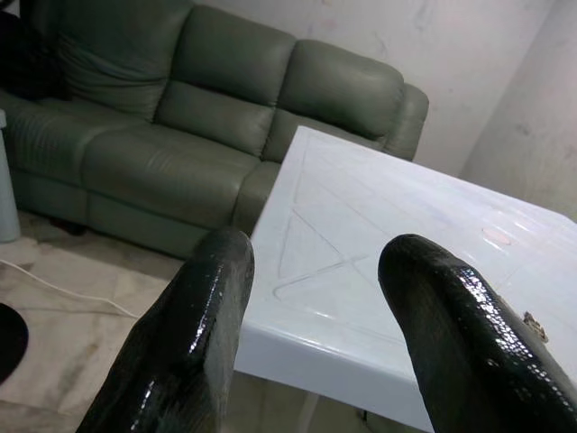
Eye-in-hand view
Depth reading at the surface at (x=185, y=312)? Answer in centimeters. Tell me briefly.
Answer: Roughly 6.2 cm from the viewpoint.
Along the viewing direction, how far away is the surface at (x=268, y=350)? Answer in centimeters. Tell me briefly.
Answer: Its depth is about 24.5 cm.
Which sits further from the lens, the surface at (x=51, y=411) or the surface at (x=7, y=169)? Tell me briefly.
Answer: The surface at (x=7, y=169).
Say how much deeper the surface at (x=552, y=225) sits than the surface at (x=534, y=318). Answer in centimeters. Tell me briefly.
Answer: The gap is 44.8 cm.
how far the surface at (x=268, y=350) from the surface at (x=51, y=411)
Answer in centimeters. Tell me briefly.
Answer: 89.2 cm
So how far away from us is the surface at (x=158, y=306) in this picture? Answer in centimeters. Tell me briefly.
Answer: Maybe 6.6 cm.
